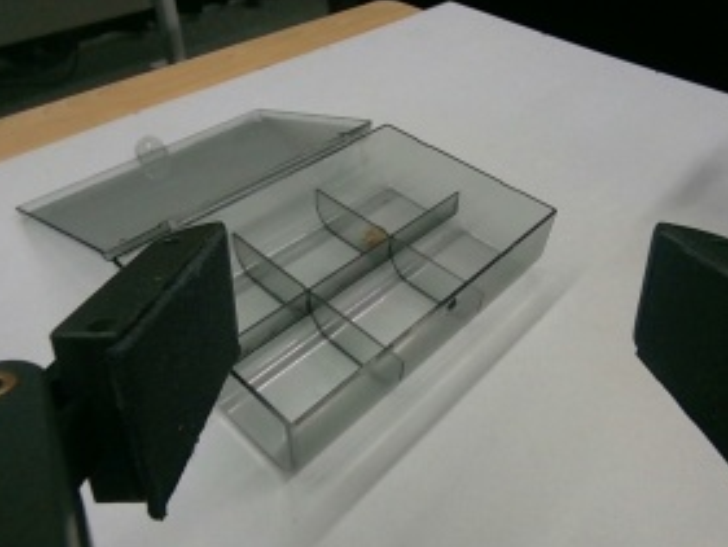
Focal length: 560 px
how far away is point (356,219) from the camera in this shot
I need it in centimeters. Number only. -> 32.0
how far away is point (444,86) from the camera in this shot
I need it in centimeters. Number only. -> 49.4
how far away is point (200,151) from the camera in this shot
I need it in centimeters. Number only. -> 40.2
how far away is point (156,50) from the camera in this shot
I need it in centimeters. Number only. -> 205.0
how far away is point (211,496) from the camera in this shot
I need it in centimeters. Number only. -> 22.5
